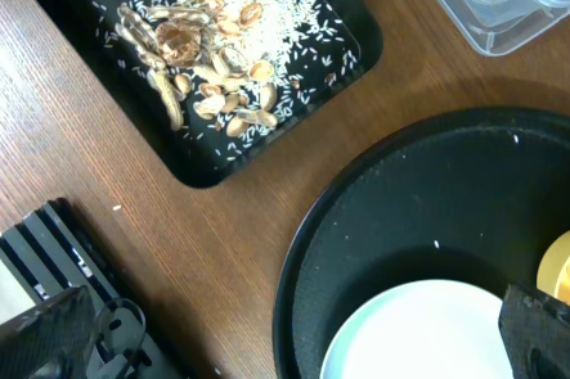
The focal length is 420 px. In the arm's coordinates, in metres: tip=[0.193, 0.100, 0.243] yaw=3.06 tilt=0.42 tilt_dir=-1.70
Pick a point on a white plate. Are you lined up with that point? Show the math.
White plate: pixel (417, 342)
Where the gripper would land: (295, 188)
Gap right in the picture: about 0.106 m
Gap up in the picture: about -0.132 m
Picture right, in the arm's axes = (cos(yaw), sin(yaw)) = (cos(3.06), sin(3.06)) = (-0.997, 0.082)
Picture up, in the arm's axes = (-sin(yaw), cos(yaw)) = (-0.082, -0.997)
Move = gap right * picture right + gap up * picture up = 0.106 * (-0.997, 0.082) + (-0.132) * (-0.082, -0.997) = (-0.095, 0.140) m
Goal = tip + move = (0.193, 0.100) + (-0.095, 0.140) = (0.098, 0.240) m
Distance to move = sqrt((-0.095)^2 + 0.140^2) = 0.169 m
Lined up (within 0.02 m)? 0.169 >= 0.02, so no
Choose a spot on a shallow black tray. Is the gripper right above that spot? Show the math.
Shallow black tray: pixel (483, 181)
Where the gripper would land: (295, 188)
Gap right in the picture: about 0.159 m
Gap up in the picture: about 0.007 m
Picture right, in the arm's axes = (cos(yaw), sin(yaw)) = (cos(3.06), sin(3.06)) = (-0.997, 0.082)
Picture up, in the arm's axes = (-sin(yaw), cos(yaw)) = (-0.082, -0.997)
Move = gap right * picture right + gap up * picture up = 0.159 * (-0.997, 0.082) + 0.007 * (-0.082, -0.997) = (-0.159, 0.006) m
Goal = tip + move = (0.193, 0.100) + (-0.159, 0.006) = (0.034, 0.106) m
Distance to move = sqrt((-0.159)^2 + 0.006^2) = 0.159 m
Lined up (within 0.02 m)? 0.159 >= 0.02, so no
